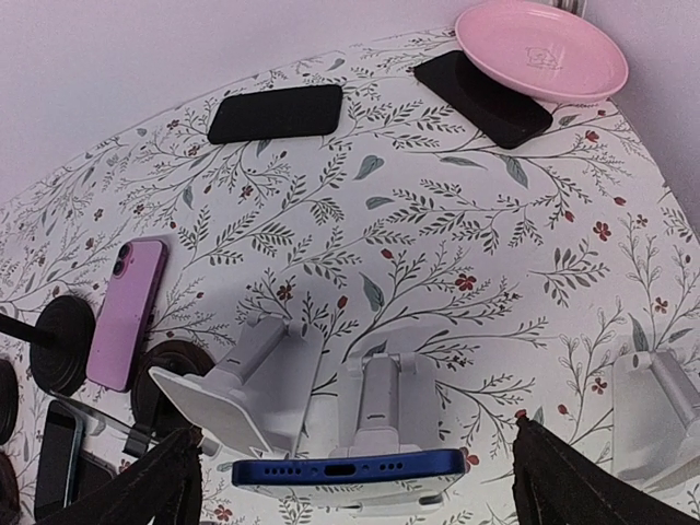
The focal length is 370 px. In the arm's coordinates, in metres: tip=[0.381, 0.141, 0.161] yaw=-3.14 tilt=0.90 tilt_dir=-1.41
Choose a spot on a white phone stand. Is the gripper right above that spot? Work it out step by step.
White phone stand: pixel (270, 401)
Where the gripper would land: (356, 451)
Offset right in the picture ≈ -0.088 m
Offset up in the picture ≈ 0.024 m
Picture right, in the arm's axes = (cos(yaw), sin(yaw)) = (cos(-3.14), sin(-3.14)) = (-1.000, -0.002)
Picture up, in the arm's axes = (-sin(yaw), cos(yaw)) = (0.002, -1.000)
Move = offset right × picture right + offset up × picture up = -0.088 × (-1.000, -0.002) + 0.024 × (0.002, -1.000) = (0.088, -0.024) m
New position = tip + move = (0.381, 0.141) + (0.088, -0.024) = (0.469, 0.117) m
Distance to move = √(0.088² + (-0.024)²) = 0.091 m
Lined up (within 0.02 m)? 0.091 ≥ 0.02, so no
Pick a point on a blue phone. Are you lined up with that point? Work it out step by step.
Blue phone: pixel (431, 464)
Where the gripper would land: (356, 451)
Offset right in the picture ≈ 0.020 m
Offset up in the picture ≈ -0.005 m
Picture right, in the arm's axes = (cos(yaw), sin(yaw)) = (cos(-3.14), sin(-3.14)) = (-1.000, -0.002)
Picture up, in the arm's axes = (-sin(yaw), cos(yaw)) = (0.002, -1.000)
Move = offset right × picture right + offset up × picture up = 0.020 × (-1.000, -0.002) + (-0.005) × (0.002, -1.000) = (-0.020, 0.005) m
New position = tip + move = (0.381, 0.141) + (-0.020, 0.005) = (0.361, 0.146) m
Distance to move = √((-0.020)² + 0.005²) = 0.021 m
Lined up (within 0.02 m)? 0.021 ≥ 0.02, so no
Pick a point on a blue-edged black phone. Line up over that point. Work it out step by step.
Blue-edged black phone: pixel (61, 440)
Where the gripper would land: (356, 451)
Offset right in the picture ≈ -0.317 m
Offset up in the picture ≈ -0.035 m, after correcting for the viewing angle (in raw pixels, the point is above the landing spot)
Picture right, in the arm's axes = (cos(yaw), sin(yaw)) = (cos(-3.14), sin(-3.14)) = (-1.000, -0.002)
Picture up, in the arm's axes = (-sin(yaw), cos(yaw)) = (0.002, -1.000)
Move = offset right × picture right + offset up × picture up = -0.317 × (-1.000, -0.002) + (-0.035) × (0.002, -1.000) = (0.317, 0.036) m
New position = tip + move = (0.381, 0.141) + (0.317, 0.036) = (0.698, 0.177) m
Distance to move = √(0.317² + 0.036²) = 0.319 m
Lined up before the move (within 0.02 m)? 0.319 ≥ 0.02, so no
